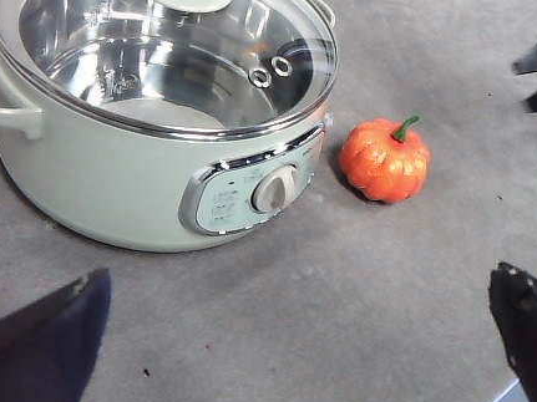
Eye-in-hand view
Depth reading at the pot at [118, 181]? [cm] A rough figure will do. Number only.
35
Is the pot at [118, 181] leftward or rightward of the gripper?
left
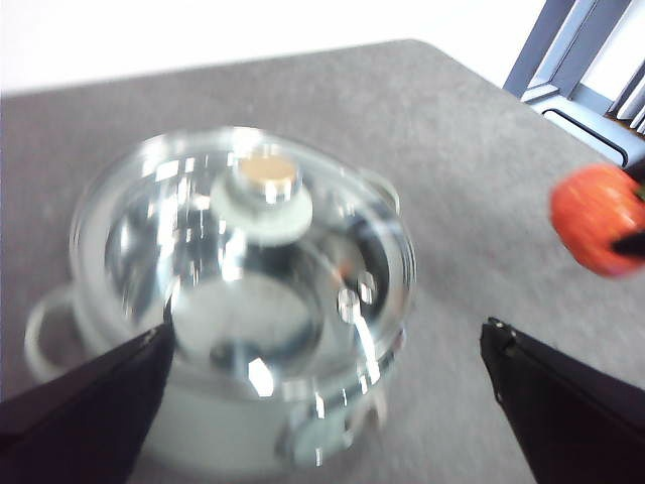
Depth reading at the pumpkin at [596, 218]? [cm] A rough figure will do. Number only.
34
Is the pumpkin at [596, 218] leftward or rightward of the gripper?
right
